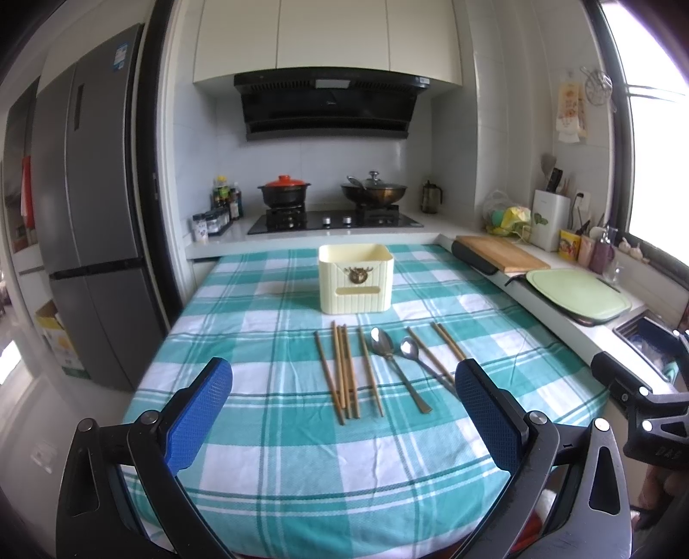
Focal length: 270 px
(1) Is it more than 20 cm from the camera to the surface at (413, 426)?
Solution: yes
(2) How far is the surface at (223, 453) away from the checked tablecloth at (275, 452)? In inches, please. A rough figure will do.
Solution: 3 in
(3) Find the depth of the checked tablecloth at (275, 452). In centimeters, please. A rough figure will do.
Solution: 29 cm
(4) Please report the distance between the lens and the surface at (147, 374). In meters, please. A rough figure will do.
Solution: 0.39 m
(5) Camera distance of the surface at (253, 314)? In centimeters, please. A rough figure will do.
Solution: 59 cm
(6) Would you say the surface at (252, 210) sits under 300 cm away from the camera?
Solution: yes
